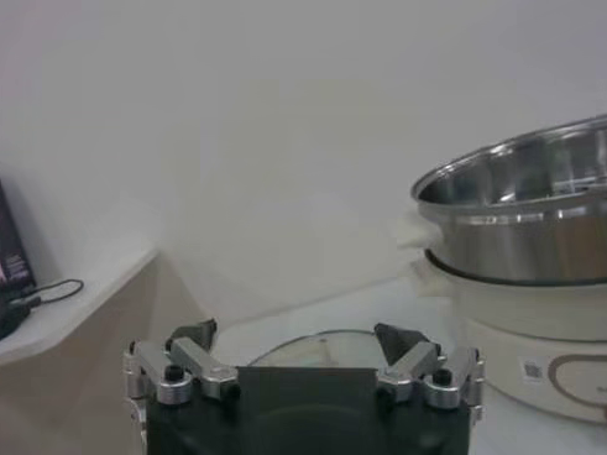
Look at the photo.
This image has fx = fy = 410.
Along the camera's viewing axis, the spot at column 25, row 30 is 70.0 centimetres out.
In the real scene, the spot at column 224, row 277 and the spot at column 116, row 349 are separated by 30.0 centimetres, point to point.
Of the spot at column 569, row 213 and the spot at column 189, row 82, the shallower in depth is the spot at column 569, row 213.
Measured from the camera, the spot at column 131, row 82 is 71.2 centimetres away.
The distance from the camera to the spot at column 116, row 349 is 85.0 centimetres.
